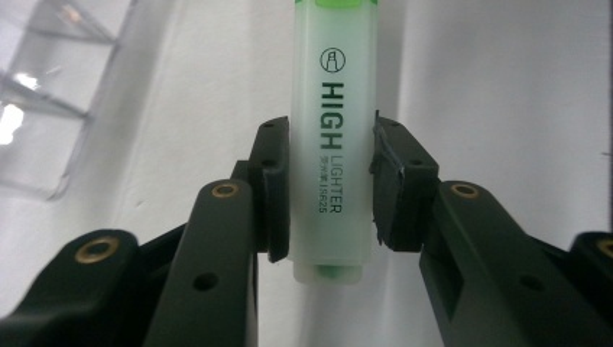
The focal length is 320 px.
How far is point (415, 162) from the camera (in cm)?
6.9
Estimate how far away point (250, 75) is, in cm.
15.0
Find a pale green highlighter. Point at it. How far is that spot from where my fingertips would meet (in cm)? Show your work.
Where the fingertips would meet: pixel (320, 160), depth ≈ 10.8 cm
Pale green highlighter: pixel (333, 104), depth ≈ 7.9 cm
Ahead = object depth − fingertip depth = 7.9 − 10.8 = -2.9 cm
Right of the fingertips ≈ 0.2 cm
Down from the fingertips ≈ -1.3 cm
Total distance = √(ahead² + right² + down²) = √((-2.9)² + 0.2² + (-1.3)²) = 3.2 cm
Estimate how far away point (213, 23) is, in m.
0.158
